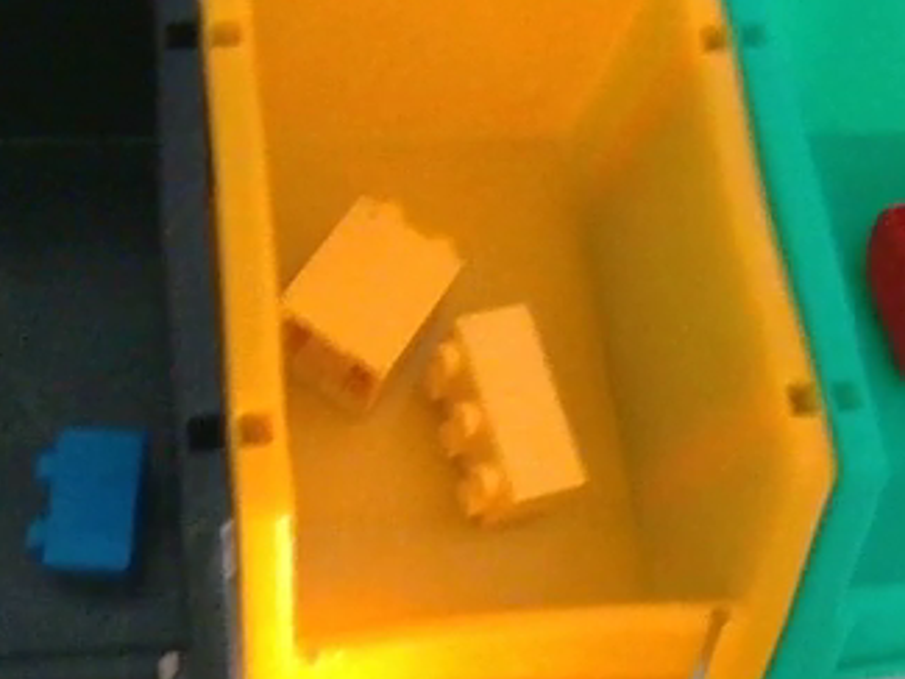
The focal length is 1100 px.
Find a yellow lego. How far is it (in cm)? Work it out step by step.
Position in the image: (374, 282)
Edge pixels: (305, 383), (407, 227)
Size in pixels = √((407 - 305)² + (383 - 227)²) = 186 px
Real size ≈ 4.7 cm
Depth = focal length × real size / size in pixels = 1100 × 4.7 / 186 = 27.8 cm
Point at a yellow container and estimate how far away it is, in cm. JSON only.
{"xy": [516, 79], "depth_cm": 29.5}
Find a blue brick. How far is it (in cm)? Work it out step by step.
Position in the image: (82, 532)
Edge pixels: (78, 571), (94, 430)
Size in pixels = √((94 - 78)² + (571 - 430)²) = 142 px
Real size ≈ 3.2 cm
Depth = focal length × real size / size in pixels = 1100 × 3.2 / 142 = 24.8 cm
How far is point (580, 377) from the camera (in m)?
0.304
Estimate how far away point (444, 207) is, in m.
0.314
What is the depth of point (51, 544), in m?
0.241
